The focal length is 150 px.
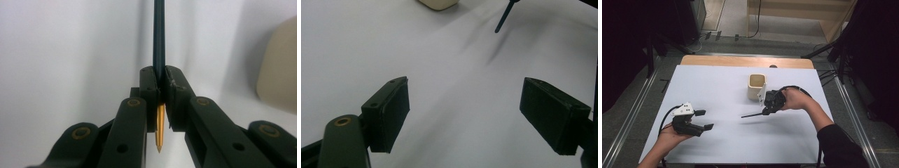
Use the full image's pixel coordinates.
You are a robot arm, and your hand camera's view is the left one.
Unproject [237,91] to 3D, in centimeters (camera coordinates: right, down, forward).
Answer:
(8.9, 0.7, 15.1)

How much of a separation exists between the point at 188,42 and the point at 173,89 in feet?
0.298

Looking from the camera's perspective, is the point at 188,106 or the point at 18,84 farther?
the point at 18,84

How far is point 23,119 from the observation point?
161 millimetres

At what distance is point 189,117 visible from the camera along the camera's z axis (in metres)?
0.074

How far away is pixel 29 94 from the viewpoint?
6.27 inches

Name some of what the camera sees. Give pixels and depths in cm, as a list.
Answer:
- pencil (158, 38): 9.1 cm

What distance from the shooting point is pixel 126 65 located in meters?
0.154

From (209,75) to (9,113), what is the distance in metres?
0.213

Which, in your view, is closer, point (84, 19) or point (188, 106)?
point (188, 106)

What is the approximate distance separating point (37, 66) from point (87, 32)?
2.52 inches

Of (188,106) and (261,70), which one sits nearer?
(188,106)

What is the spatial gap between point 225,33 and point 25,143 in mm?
236

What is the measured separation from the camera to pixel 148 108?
7.7 cm

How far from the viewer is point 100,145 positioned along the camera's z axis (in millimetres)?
60

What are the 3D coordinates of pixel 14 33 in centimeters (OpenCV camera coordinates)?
(-13.9, -5.2, 15.7)

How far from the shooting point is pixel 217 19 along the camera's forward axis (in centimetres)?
14.7

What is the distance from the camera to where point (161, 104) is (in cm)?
9.7
